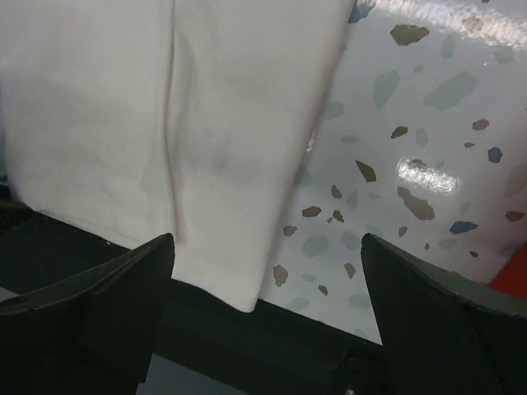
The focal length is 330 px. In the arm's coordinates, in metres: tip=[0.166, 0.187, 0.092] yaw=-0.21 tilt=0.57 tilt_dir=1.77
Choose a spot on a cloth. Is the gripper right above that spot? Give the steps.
Cloth: pixel (160, 115)
Going straight down, the gripper lands at: (299, 187)
Error right in the picture ~ -0.100 m
Error up in the picture ~ 0.047 m
Picture right, in the arm's axes = (cos(yaw), sin(yaw)) = (cos(-0.21), sin(-0.21)) = (0.978, -0.208)
Picture up, in the arm's axes = (-sin(yaw), cos(yaw)) = (0.208, 0.978)
Move = error right * picture right + error up * picture up = -0.100 * (0.978, -0.208) + 0.047 * (0.208, 0.978) = (-0.088, 0.067) m
Goal = tip + move = (0.166, 0.187) + (-0.088, 0.067) = (0.078, 0.254) m
Distance to move = sqrt((-0.088)**2 + 0.067**2) = 0.111 m
Lined up (within 0.02 m)? 0.111 >= 0.02, so no
